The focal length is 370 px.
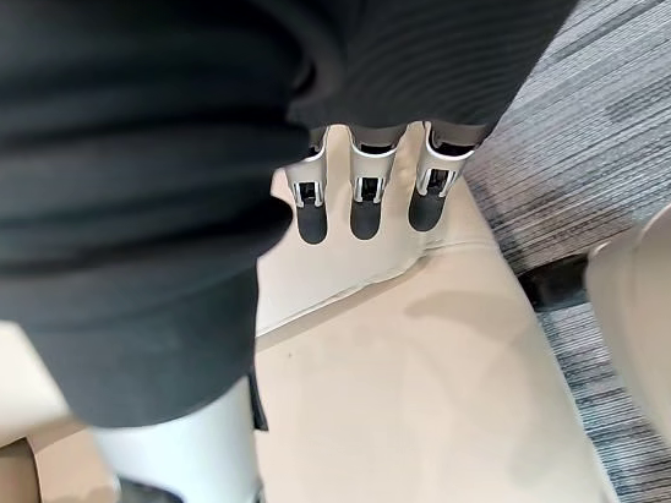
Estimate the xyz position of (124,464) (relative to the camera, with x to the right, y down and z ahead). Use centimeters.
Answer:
(-3.8, 3.8, 6.5)

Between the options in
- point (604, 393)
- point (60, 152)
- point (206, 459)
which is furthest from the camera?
point (604, 393)

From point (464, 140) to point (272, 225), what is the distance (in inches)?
3.20

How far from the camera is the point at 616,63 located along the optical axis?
52.1cm

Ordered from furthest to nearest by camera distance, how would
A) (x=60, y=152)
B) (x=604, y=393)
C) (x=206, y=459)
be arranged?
1. (x=604, y=393)
2. (x=206, y=459)
3. (x=60, y=152)

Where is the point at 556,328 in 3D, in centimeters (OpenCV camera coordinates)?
(31.5, 11.1, 52.2)

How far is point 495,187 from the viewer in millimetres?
580

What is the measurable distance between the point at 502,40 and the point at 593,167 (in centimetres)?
56.5

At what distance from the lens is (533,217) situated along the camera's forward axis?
0.550 m

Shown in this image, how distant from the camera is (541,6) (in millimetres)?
65

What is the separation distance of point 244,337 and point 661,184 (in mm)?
618

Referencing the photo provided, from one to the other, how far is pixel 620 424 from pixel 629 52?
508 mm

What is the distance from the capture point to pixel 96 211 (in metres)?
0.049

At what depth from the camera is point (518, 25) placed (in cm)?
6.7

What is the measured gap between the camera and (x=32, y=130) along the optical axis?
0.043 m

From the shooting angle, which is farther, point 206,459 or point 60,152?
point 206,459

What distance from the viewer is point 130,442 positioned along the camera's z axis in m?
0.062

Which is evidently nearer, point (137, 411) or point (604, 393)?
point (137, 411)

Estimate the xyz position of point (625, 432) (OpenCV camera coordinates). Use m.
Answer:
(0.382, 0.239, 0.475)

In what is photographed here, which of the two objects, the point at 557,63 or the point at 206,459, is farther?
the point at 557,63

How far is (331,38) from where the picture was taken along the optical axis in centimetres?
6.0

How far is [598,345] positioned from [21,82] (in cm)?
62.2

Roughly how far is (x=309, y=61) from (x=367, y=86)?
2.0 cm
